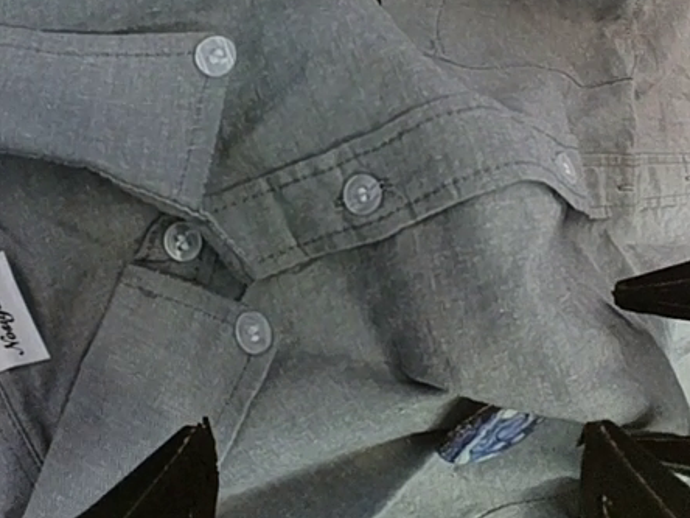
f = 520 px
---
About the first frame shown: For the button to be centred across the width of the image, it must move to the right.
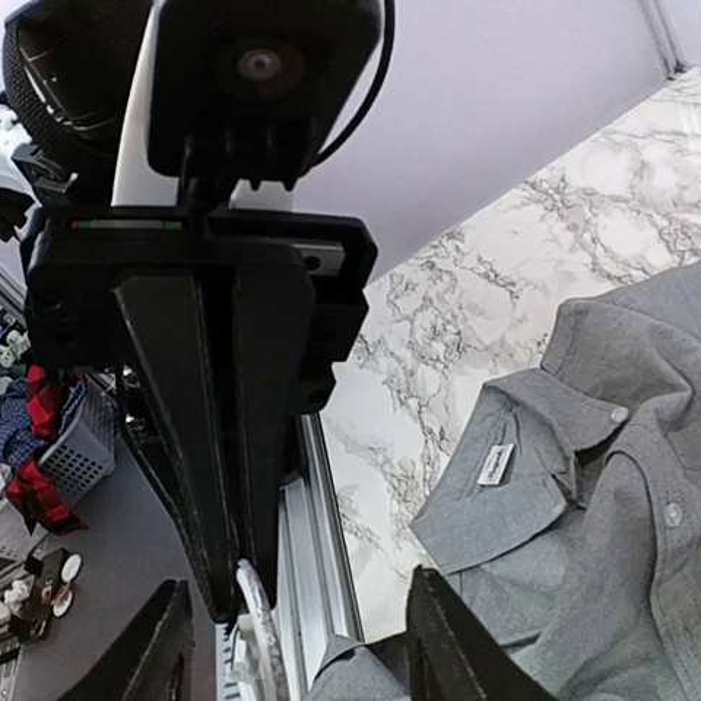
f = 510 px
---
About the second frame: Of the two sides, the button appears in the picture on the right.
